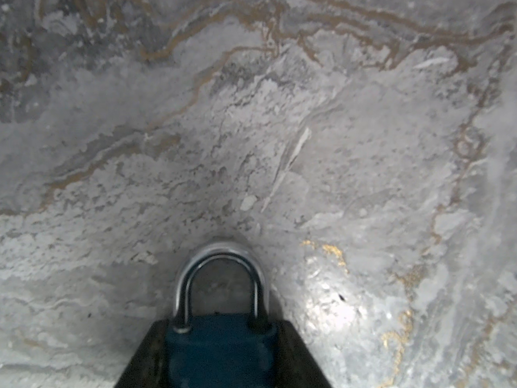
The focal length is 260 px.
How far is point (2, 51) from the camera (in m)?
0.087
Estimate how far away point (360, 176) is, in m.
0.088
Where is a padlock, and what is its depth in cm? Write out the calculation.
Position in the image: (221, 348)
Endpoints: (165, 341), (276, 341)
Span in the image = 276 - 165 = 111 px
True span ≈ 3.4 cm
Depth = focal length × true span / span in the image = 260 × 3.4 / 111 = 8.0 cm
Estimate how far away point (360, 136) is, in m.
0.087
